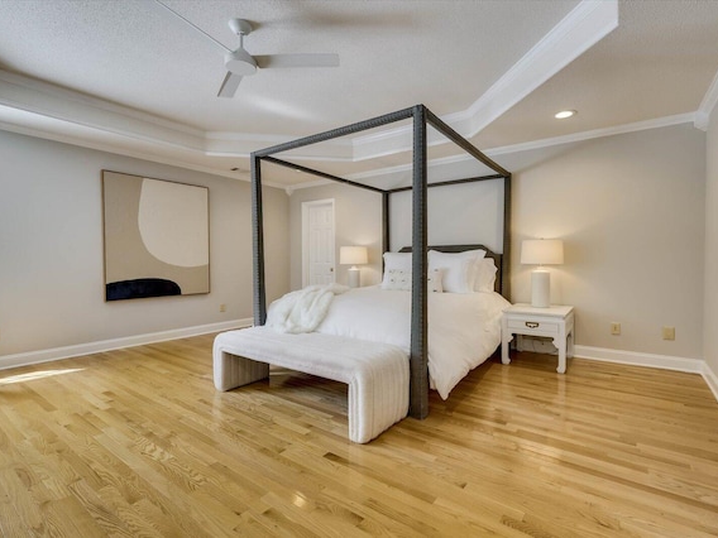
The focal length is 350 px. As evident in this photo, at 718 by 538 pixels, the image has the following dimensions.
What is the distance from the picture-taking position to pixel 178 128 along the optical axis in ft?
13.7

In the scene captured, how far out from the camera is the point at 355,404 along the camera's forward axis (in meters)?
2.06

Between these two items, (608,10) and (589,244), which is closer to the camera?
(608,10)

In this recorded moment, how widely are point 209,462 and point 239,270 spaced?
13.5 ft

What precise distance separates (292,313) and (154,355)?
6.83 feet

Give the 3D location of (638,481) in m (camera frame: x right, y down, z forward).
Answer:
(1.32, 1.01, 1.63)

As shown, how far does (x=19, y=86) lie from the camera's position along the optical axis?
3.15 m

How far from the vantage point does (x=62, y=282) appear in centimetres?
401

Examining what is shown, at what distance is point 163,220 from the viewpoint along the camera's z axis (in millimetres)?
4746

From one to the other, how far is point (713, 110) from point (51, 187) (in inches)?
247

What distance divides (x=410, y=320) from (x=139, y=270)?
372 centimetres

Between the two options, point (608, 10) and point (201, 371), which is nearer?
point (608, 10)

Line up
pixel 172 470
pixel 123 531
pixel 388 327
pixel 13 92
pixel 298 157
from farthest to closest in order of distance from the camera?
1. pixel 298 157
2. pixel 13 92
3. pixel 388 327
4. pixel 172 470
5. pixel 123 531

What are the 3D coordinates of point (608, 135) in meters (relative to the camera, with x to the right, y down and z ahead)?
(2.49, -1.33, 3.45)

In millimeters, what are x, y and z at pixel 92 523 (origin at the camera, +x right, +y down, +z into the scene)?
(-1085, 1041, 1491)

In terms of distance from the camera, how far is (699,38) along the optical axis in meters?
2.00

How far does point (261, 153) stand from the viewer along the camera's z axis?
3.26 meters

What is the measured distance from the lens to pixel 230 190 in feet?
18.3

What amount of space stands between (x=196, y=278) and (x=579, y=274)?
4.86 metres

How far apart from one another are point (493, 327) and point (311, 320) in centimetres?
175

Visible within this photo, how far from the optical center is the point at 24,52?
270cm

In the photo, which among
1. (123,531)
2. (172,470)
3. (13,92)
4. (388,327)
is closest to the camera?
(123,531)

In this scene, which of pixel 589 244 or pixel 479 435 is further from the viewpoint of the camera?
pixel 589 244
